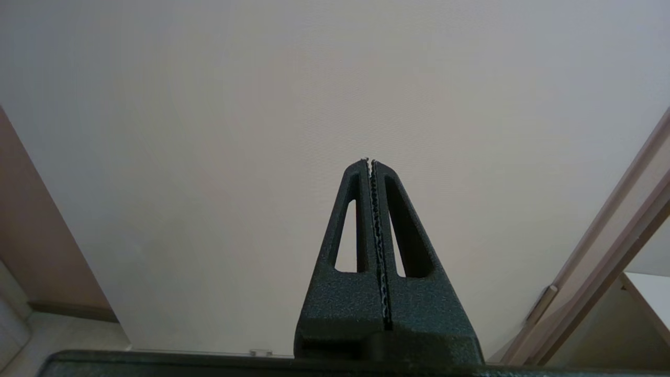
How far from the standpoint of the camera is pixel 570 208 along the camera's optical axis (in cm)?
51.7

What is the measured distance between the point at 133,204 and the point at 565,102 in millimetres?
661

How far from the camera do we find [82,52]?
42.3 cm

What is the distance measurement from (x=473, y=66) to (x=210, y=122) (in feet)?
1.144

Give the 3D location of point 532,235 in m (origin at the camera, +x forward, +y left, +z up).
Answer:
(0.554, -0.321, -0.074)

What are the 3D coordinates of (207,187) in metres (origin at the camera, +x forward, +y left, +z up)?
(0.538, 0.205, 0.005)

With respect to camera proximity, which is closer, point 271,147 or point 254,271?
point 271,147

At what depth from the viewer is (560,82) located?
41.1 centimetres

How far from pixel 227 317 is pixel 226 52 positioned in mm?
576

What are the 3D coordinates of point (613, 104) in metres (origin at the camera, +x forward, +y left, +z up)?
(0.417, -0.342, 0.106)

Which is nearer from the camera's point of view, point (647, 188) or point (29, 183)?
point (647, 188)

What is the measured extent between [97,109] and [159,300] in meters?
0.446

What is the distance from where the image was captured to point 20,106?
478 mm

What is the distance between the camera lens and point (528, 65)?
1.320ft

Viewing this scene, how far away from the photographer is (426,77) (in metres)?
0.418

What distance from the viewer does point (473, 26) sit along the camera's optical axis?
382 mm

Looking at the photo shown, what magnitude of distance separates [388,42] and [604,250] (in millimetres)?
482

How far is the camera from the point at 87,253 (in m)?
0.659

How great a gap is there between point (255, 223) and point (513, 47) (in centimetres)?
45.1

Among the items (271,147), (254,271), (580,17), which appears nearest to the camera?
(580,17)

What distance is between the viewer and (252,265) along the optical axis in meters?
0.645

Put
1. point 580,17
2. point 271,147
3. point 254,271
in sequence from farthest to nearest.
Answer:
point 254,271 > point 271,147 > point 580,17
